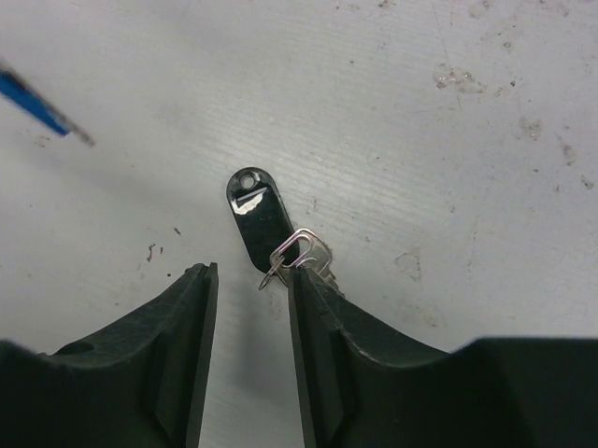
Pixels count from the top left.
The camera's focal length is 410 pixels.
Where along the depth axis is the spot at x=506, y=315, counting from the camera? 16.8cm
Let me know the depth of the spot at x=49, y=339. 18.5cm
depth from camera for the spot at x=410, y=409 4.6cm
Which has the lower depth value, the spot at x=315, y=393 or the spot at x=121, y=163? the spot at x=315, y=393
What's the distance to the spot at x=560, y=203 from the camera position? 17.0cm
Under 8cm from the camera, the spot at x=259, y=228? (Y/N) N
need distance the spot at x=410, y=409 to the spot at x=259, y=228 13.5cm
